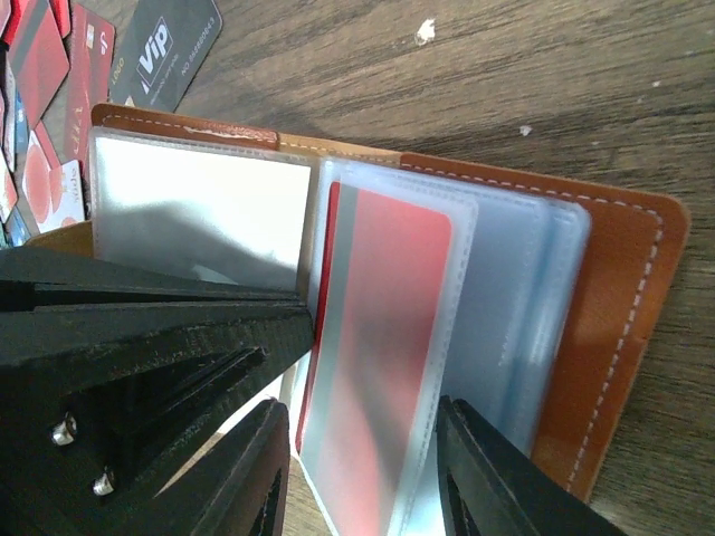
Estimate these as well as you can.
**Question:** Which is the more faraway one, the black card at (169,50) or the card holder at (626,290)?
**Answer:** the black card

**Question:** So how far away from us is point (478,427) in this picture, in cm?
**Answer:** 7.7 centimeters

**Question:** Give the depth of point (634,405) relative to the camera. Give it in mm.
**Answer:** 83 millimeters

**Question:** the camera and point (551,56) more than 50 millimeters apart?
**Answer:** yes

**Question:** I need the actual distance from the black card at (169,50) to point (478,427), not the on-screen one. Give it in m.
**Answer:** 0.181 meters

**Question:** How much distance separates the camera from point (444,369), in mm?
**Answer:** 89 millimeters

